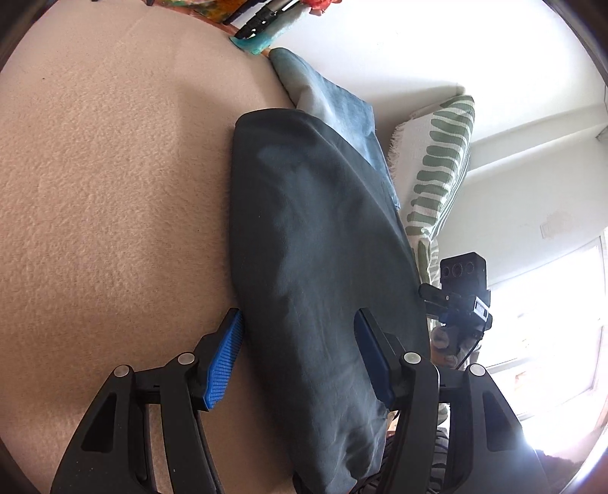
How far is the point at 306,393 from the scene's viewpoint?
0.100m

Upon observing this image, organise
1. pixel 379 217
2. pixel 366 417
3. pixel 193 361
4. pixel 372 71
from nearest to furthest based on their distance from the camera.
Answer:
pixel 193 361 → pixel 366 417 → pixel 379 217 → pixel 372 71

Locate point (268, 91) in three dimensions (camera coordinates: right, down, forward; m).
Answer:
(-0.038, -0.196, 0.231)

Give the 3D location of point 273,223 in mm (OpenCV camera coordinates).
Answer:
(-15, -16, 126)

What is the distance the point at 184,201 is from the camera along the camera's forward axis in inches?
4.54

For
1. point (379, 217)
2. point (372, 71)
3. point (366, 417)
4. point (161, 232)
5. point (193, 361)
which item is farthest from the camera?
point (372, 71)

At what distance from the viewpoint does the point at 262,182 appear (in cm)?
13.4

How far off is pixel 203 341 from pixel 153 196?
0.249 ft

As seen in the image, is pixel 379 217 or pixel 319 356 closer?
pixel 319 356

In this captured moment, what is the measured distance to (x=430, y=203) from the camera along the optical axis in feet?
1.955

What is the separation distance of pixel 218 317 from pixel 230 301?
0.040ft

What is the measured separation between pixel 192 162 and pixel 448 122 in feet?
2.391

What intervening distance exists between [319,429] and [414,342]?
165 millimetres

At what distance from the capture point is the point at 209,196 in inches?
5.12

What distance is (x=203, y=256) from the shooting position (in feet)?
0.382

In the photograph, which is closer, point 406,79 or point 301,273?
point 301,273

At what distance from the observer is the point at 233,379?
10.6 cm

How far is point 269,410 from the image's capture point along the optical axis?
0.379 feet

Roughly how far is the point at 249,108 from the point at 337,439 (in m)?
0.271

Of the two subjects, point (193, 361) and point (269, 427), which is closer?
point (193, 361)

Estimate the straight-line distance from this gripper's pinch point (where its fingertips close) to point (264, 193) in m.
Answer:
0.073

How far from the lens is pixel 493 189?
1068 millimetres

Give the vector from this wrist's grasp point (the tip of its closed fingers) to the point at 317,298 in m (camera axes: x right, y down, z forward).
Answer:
(0.011, -0.009, 0.002)

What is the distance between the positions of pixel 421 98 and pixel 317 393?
31.01 inches

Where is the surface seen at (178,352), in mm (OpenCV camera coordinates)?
(-55, 45, 89)

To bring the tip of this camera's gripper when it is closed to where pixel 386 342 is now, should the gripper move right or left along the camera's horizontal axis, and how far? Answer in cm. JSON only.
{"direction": "right", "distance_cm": 3.6}

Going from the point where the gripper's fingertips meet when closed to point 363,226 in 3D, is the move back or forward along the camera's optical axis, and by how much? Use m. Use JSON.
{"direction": "forward", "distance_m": 0.061}
